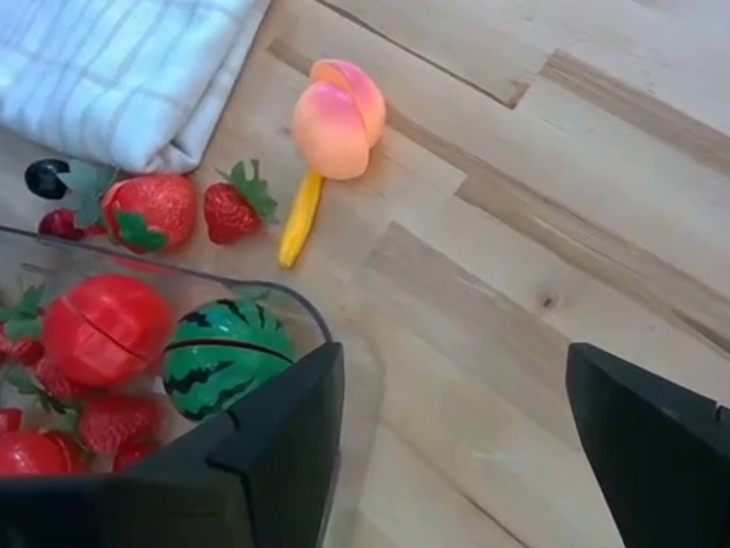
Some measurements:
Suppose a fan blew on the dark berry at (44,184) from the side that faces away from the centre of the picture. Which way would it get pushed, left or right?
1. left 2. right
=> 2
Which side, left or right, should the arm veer to deliberately nudge the dark berry?
1. left 2. right
=> 1
